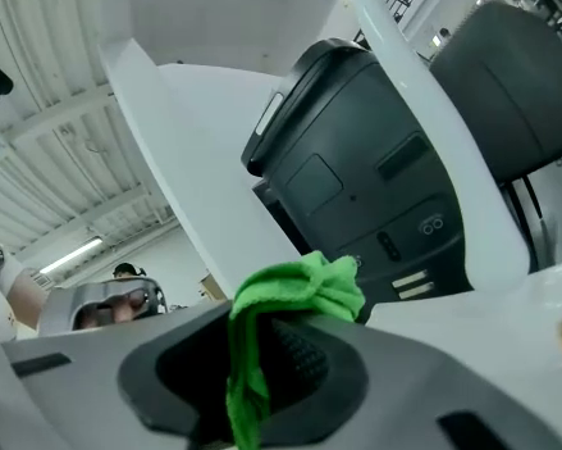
Query: From the spot at [110, 177], how far is the spot at [343, 85], in millimetres? Just the number.
Result: 2515
Query: nearer the camera? the spot at [412, 183] or the spot at [265, 39]
Result: spot at [412, 183]
Query: I need to know: is the spot at [242, 325] nearer the camera than the spot at [343, 85] is? Return a boolean.
Result: true
